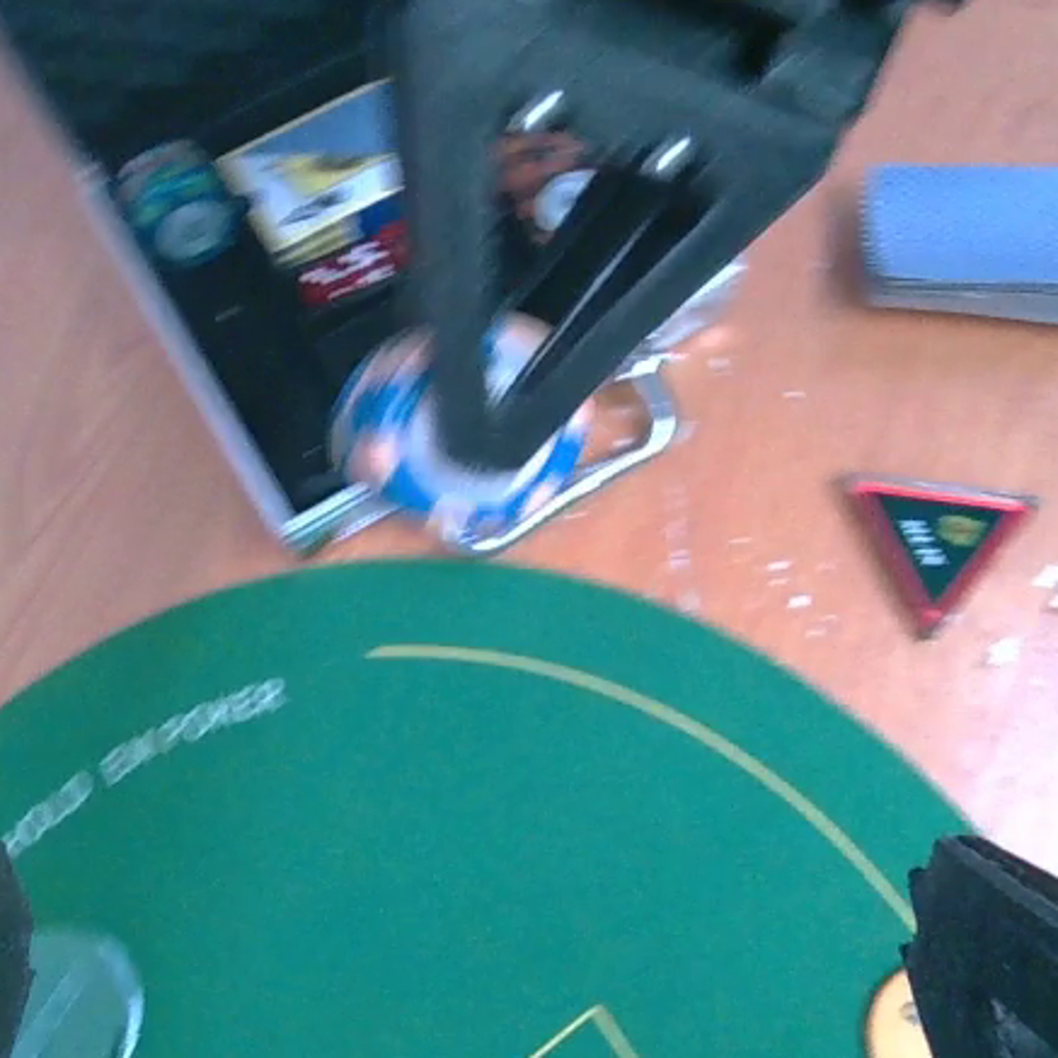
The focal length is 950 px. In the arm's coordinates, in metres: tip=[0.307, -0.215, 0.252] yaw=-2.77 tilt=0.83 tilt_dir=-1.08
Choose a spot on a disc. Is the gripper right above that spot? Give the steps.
Disc: pixel (439, 846)
Going straight down, the gripper lands at: (559, 925)
Gap right in the image ≈ -0.040 m
Gap up in the image ≈ 0.026 m
Image right, in the arm's axes = (cos(yaw), sin(yaw)) = (cos(-2.77), sin(-2.77)) = (-0.932, -0.363)
Image up, in the arm's axes = (-sin(yaw), cos(yaw)) = (0.363, -0.932)
Move = gap right × image right + gap up × image up = -0.040 × (-0.932, -0.363) + 0.026 × (0.363, -0.932) = (0.047, -0.010) m
Target = tip + move = (0.307, -0.215) + (0.047, -0.010) = (0.354, -0.225) m
Distance to move = √(0.047² + (-0.010)²) = 0.048 m
Lined up (within 0.02 m)? 0.048 ≥ 0.02, so no
